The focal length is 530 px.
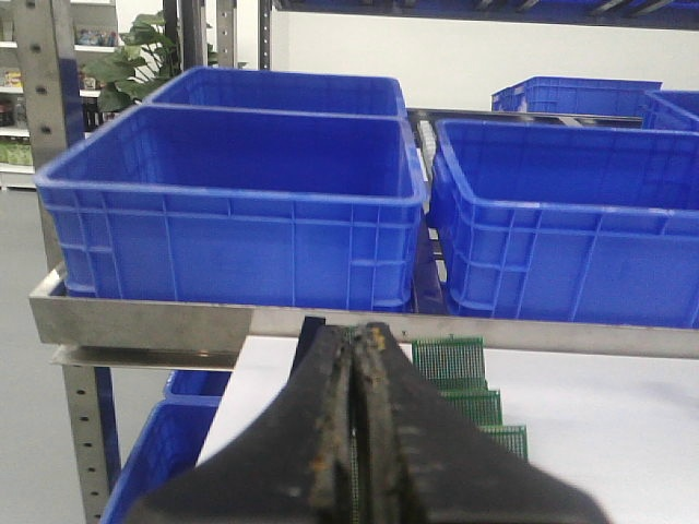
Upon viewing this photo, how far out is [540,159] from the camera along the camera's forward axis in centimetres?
85.8

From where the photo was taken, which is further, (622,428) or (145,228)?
(145,228)

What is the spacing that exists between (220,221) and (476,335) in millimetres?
327

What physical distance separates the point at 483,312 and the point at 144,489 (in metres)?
0.689

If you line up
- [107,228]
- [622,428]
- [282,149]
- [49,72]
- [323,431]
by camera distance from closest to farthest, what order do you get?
[323,431], [622,428], [107,228], [49,72], [282,149]

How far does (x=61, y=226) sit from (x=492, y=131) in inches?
24.17

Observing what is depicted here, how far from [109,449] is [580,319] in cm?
75.5

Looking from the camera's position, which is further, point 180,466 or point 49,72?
point 180,466

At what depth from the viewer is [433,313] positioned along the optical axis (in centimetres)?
63.7

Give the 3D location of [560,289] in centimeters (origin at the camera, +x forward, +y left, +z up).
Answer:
(62.1, -24.3, -6.0)

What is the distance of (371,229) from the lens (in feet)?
1.927

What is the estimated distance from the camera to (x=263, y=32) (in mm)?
2208

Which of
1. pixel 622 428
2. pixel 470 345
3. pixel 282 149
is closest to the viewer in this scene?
pixel 470 345

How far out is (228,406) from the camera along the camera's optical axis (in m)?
0.517

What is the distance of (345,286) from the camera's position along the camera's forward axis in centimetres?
62.7

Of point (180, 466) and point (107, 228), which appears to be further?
point (180, 466)

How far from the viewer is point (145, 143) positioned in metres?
0.845

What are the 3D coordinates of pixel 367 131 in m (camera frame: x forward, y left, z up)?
(0.845, -0.027, 0.168)

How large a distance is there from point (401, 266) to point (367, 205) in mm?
89

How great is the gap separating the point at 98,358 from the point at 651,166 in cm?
85.6

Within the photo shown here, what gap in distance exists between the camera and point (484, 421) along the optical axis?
38.4 centimetres

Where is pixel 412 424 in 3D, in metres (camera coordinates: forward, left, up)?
(0.078, -0.009, -0.027)

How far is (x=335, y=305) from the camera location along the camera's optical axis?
25.23 inches
